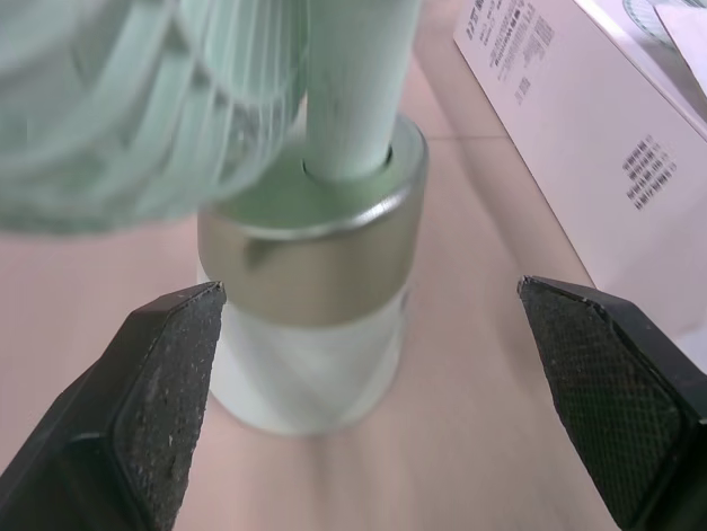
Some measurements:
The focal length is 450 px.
Q1. Does the spot at pixel (x=311, y=191) sit beyond the 42 mm mark from the camera?
A1. yes

Q2. Could you check if the spot at pixel (x=268, y=505) is closer to the camera than 300 mm?
A2. yes

Q3. Quick one: depth of the spot at pixel (x=293, y=80), in millimeters? No need to be exact. Answer in a sentence.
A3. Relative to the camera, the spot at pixel (x=293, y=80) sits at a depth of 81 mm.

Q4. Which has more distance from the camera: the spot at pixel (x=635, y=436) or the spot at pixel (x=659, y=63)? Answer in a sentence.
A4. Between the spot at pixel (x=659, y=63) and the spot at pixel (x=635, y=436), the one lying at greater depth is the spot at pixel (x=659, y=63).

Q5. how about the spot at pixel (x=580, y=443), is it farther than 60 mm from the camera
A5. yes

Q6. Checking: how far is the spot at pixel (x=28, y=158) from my camera right now, in millimeters? No need to be exact. Answer in a sentence.
A6. The range from the camera to the spot at pixel (x=28, y=158) is 59 mm.

Q7. I want to know how far the spot at pixel (x=635, y=436) is from the spot at pixel (x=28, y=158). Report lengths in millimeters. No need to be exact. Answer in a sentence.
A7. The actual distance between the spot at pixel (x=635, y=436) and the spot at pixel (x=28, y=158) is close to 95 mm.

